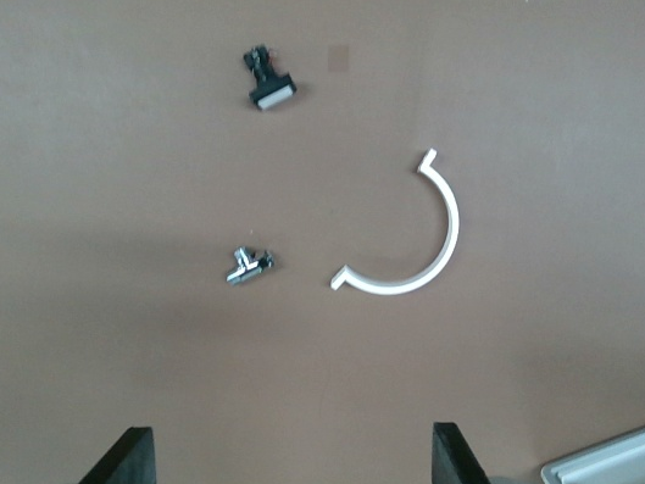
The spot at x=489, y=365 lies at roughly 58.0 cm from the camera.
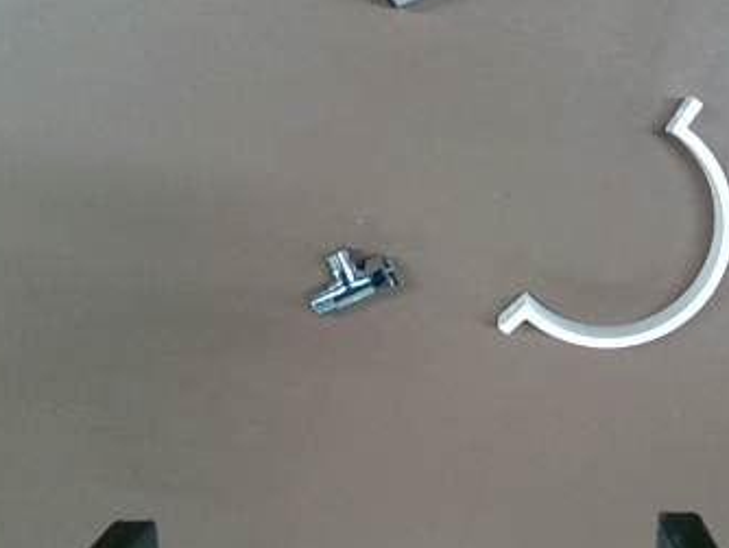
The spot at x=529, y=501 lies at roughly 59.5 cm from the camera.
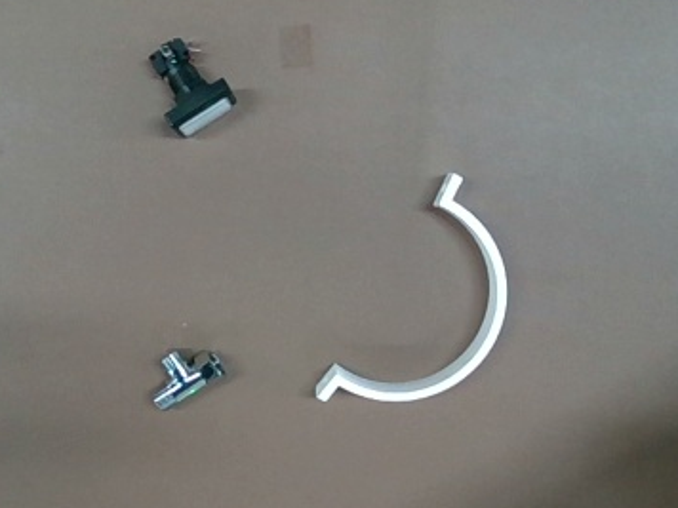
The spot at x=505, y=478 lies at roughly 59.0 cm from the camera.
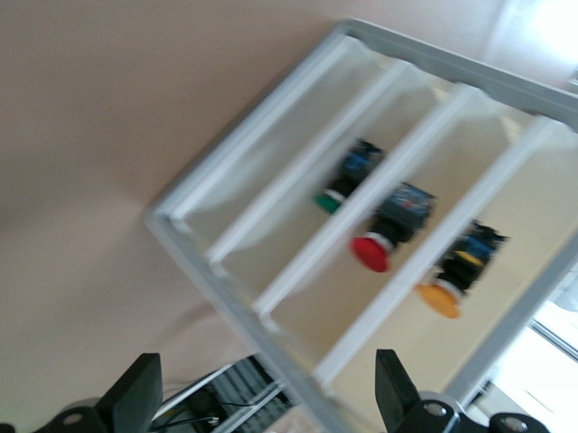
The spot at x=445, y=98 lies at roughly 32.0 cm from the camera.
